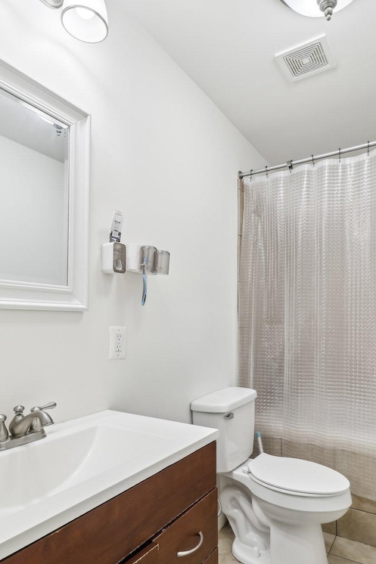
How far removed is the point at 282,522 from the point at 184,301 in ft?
3.64

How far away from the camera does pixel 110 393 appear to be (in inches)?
51.3

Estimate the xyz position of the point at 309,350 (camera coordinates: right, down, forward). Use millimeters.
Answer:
(673, 379, 1988)

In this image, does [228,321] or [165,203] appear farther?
[228,321]

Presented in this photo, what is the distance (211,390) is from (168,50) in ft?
5.54

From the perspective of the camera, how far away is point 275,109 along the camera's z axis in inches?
83.2

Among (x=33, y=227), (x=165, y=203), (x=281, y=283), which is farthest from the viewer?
(x=281, y=283)

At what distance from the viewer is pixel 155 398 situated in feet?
4.96

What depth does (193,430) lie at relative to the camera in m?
1.05

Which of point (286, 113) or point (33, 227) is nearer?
point (33, 227)

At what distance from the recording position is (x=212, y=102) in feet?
6.79

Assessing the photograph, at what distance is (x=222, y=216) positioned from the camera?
2143mm

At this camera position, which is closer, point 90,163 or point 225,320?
point 90,163

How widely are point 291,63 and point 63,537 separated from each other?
6.54ft

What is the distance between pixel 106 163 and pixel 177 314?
0.72 meters

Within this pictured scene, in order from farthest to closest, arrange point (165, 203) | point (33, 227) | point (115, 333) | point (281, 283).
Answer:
1. point (281, 283)
2. point (165, 203)
3. point (115, 333)
4. point (33, 227)

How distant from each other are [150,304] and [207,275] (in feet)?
1.75

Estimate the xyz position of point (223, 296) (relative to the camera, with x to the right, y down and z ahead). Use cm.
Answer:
(21, 9, 212)

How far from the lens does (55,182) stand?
1186 millimetres

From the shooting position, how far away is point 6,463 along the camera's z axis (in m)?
0.88

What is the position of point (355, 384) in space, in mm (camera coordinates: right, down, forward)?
(867, 530, 1842)

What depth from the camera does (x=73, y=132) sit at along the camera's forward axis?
124cm

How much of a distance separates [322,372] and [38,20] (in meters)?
1.92
